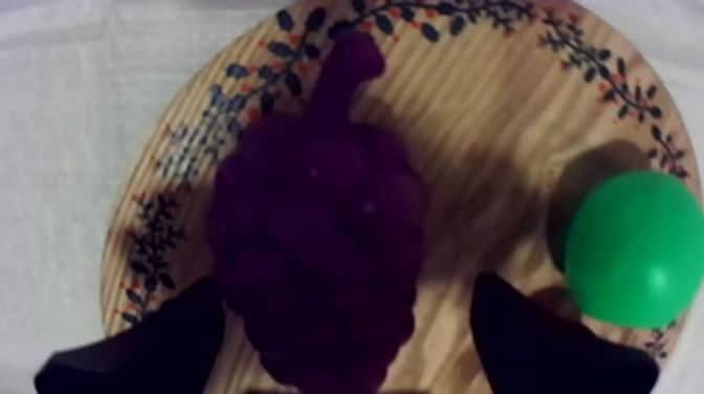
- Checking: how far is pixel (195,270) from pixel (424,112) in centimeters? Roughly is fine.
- Close to 10 cm.
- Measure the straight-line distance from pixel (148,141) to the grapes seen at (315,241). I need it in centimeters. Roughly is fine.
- Somewhere around 7 cm.
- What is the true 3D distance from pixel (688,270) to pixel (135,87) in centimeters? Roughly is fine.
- ~21 cm
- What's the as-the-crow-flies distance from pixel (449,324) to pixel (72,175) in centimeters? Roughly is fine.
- 17 cm or so.
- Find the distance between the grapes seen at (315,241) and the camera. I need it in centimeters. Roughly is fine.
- 9 cm from the camera.
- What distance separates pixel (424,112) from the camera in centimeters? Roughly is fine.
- Looks like 14 cm.
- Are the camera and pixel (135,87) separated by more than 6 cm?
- Yes.
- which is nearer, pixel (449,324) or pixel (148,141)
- Looks like pixel (148,141).
